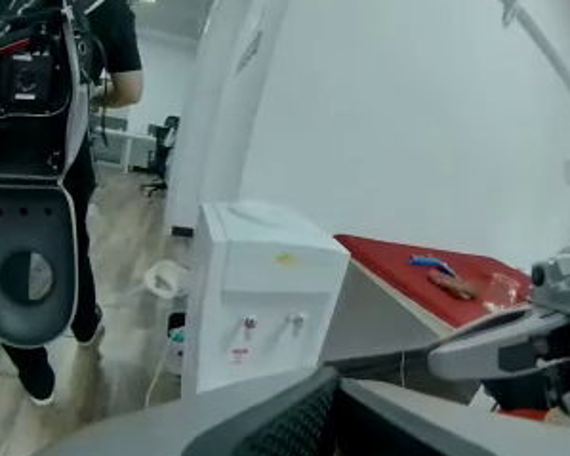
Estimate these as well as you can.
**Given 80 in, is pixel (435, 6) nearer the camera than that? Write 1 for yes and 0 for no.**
1

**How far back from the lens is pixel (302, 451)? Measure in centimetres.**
7.9 cm or so.

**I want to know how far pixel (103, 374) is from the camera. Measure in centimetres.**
107.4 cm.

